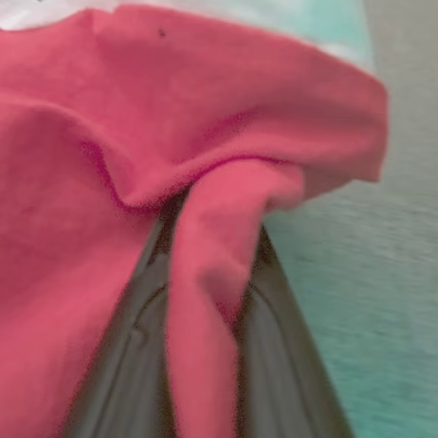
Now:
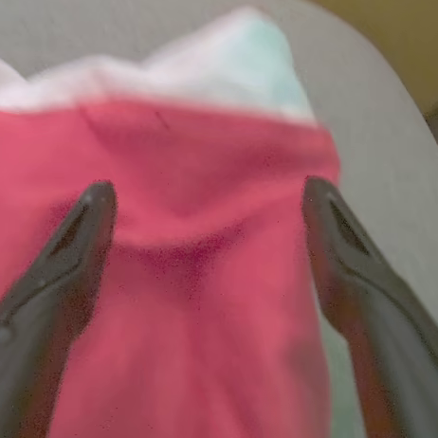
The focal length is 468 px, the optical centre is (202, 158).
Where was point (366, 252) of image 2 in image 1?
on the gripper
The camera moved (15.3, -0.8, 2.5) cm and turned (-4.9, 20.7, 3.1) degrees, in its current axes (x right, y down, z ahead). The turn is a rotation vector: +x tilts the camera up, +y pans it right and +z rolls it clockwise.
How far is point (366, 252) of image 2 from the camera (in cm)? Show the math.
Same point in image 1: it moves with the camera, so can't triangulate
Estimated depth ≈ 8.8 cm
